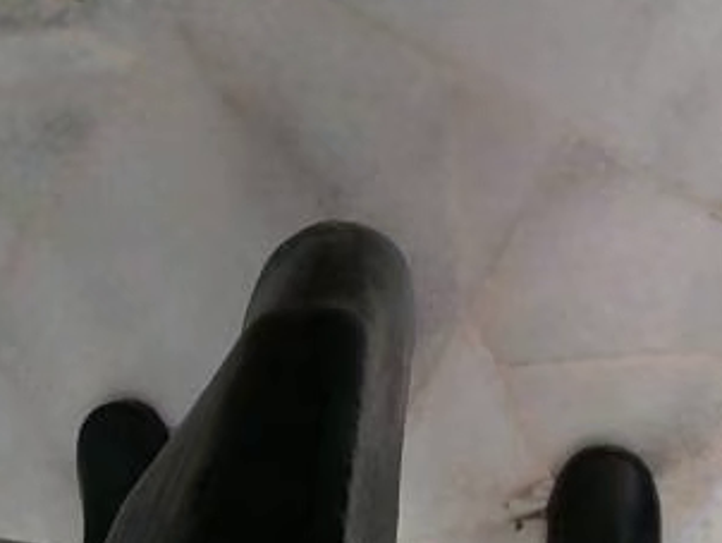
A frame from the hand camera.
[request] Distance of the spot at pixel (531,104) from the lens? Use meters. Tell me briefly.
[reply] The estimated depth of the spot at pixel (531,104) from the camera is 0.650 meters.
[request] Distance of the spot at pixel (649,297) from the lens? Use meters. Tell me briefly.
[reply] The estimated depth of the spot at pixel (649,297) from the camera is 0.623 meters.
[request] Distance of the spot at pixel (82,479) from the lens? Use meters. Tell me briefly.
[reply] The estimated depth of the spot at pixel (82,479) from the camera is 0.695 meters.
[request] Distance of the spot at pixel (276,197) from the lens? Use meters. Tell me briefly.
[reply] The estimated depth of the spot at pixel (276,197) from the camera is 0.691 meters.
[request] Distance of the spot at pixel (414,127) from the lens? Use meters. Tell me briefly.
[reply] The estimated depth of the spot at pixel (414,127) from the camera is 0.669 meters.
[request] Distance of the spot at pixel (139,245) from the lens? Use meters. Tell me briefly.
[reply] The estimated depth of the spot at pixel (139,245) from the camera is 0.712 meters.
